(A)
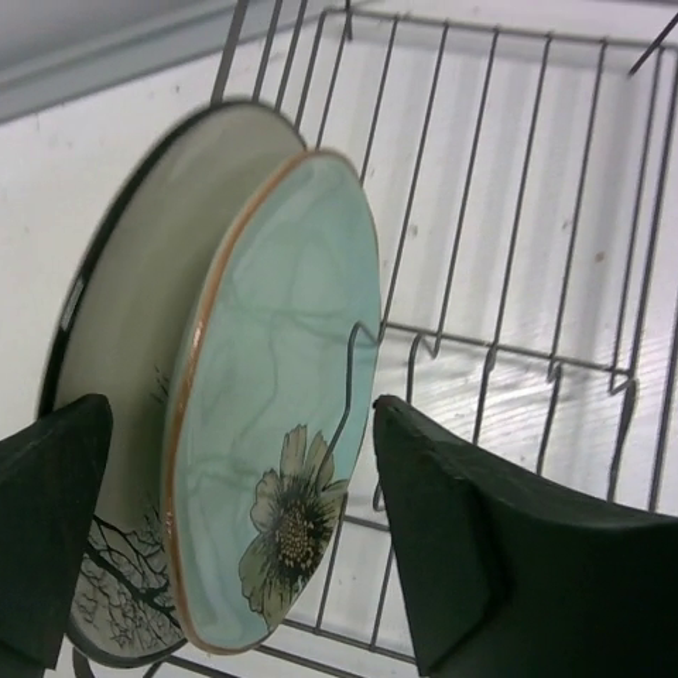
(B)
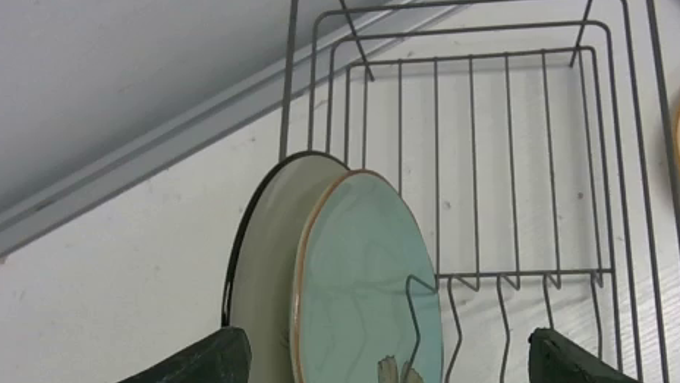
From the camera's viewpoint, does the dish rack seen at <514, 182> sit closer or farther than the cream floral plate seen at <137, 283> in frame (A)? farther
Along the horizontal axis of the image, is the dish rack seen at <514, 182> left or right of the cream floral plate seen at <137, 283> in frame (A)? right
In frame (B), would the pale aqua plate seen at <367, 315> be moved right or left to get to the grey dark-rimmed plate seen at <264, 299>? left
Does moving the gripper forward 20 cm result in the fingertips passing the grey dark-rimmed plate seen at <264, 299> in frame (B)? yes
